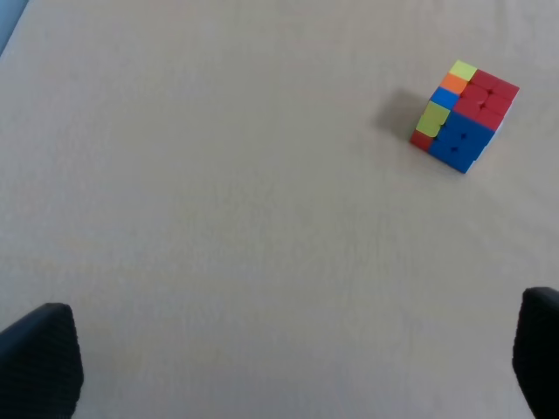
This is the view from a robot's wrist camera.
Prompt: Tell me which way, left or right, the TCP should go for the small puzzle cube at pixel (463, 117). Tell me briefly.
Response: Right, judging by the image.

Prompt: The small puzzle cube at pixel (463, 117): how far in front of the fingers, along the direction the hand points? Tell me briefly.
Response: The small puzzle cube at pixel (463, 117): 29.1cm.

